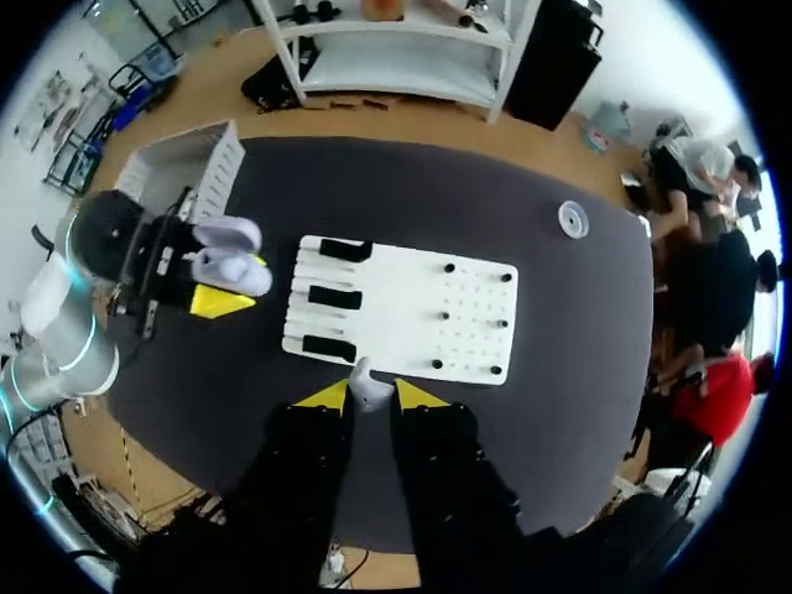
Query: Can you estimate how wide the pegboard at (433, 306) actually is?
Result: 158 millimeters.
Query: Range to the pegboard at (433, 306)?
Result: 322 millimeters.
